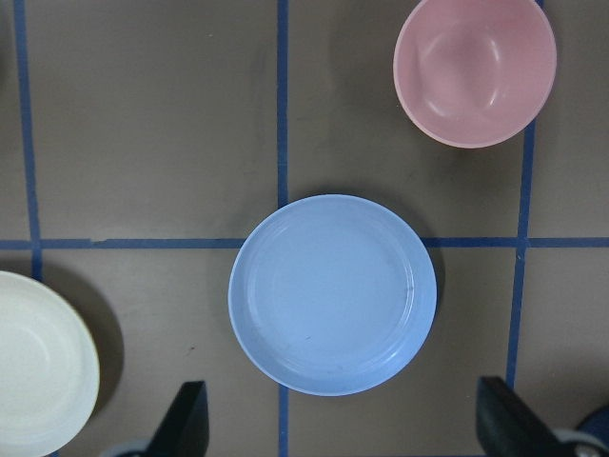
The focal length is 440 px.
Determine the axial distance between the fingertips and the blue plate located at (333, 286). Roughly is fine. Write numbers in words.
twenty-eight centimetres
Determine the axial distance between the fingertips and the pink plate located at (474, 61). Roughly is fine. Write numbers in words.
twenty-seven centimetres
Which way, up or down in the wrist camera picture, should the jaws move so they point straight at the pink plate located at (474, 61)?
up
